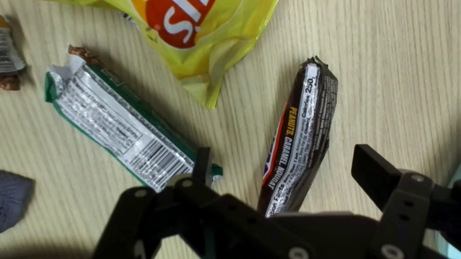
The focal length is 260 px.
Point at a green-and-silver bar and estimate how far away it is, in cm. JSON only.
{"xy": [122, 126], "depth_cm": 16.4}
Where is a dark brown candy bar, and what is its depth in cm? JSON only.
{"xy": [299, 140], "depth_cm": 16.5}
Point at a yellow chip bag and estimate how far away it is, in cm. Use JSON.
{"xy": [216, 39], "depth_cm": 14.4}
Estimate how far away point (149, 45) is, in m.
0.177
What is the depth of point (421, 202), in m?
0.092
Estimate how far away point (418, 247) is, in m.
0.071
